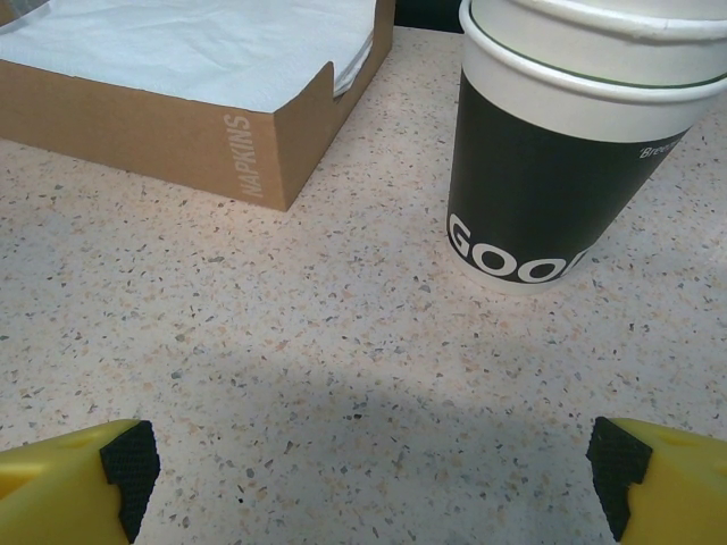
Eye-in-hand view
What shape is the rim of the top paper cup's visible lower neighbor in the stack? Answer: Round, like a circle
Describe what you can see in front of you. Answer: A speckled, light-coloured countertop holds a stack of paper cups on the right and an open cardboard box of white napkins at the upper left. Two yellow gripper fingers with black textured pads show at the bottom corners, with nothing held between them.
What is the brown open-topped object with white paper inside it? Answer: It is a cardboard box holding napkins.
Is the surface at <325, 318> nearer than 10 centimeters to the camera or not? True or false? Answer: false
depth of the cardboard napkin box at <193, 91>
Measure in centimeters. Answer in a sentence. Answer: The cardboard napkin box at <193, 91> lies at roughly 22.3 centimeters from the camera.
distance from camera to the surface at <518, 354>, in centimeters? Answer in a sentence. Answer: The surface at <518, 354> sits 18.9 centimeters from the camera.
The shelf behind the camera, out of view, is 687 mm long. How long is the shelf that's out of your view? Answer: The shelf is 687 mm long.
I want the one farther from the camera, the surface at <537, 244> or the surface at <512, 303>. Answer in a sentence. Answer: Measured from the camera, the farther of the surface at <537, 244> and the surface at <512, 303> is the surface at <512, 303>.
